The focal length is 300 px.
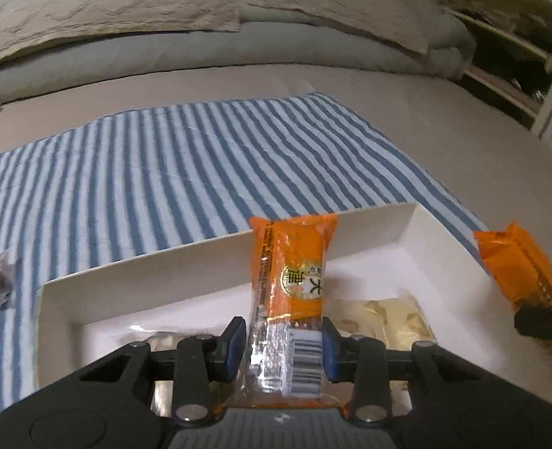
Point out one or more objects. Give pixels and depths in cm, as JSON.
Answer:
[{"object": "box", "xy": [184, 270], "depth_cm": 19.9}, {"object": "orange bar", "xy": [288, 282], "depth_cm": 13.8}]

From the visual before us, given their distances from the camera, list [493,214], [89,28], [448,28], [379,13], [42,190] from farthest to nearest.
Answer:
[448,28] > [379,13] > [89,28] > [493,214] > [42,190]

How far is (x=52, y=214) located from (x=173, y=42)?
597mm

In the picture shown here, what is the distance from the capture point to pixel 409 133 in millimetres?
560

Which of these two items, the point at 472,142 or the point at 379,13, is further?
the point at 379,13

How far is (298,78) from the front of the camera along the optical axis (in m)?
0.71

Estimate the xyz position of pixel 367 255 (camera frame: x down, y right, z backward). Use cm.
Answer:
(2.8, 8.6, -27.7)

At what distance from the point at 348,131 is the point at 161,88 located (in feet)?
1.32

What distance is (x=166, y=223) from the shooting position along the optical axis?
271 millimetres

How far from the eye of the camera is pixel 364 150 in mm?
416

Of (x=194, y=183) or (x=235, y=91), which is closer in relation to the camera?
(x=194, y=183)

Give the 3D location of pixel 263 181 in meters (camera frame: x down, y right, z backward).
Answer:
(-0.049, -0.014, -0.339)

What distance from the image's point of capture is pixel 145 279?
0.612 feet

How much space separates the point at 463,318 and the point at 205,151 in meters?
0.35

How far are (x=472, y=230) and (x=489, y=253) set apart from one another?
0.569ft

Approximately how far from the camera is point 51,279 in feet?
0.68

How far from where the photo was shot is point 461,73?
3.571 ft

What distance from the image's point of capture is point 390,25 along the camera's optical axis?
2.799ft
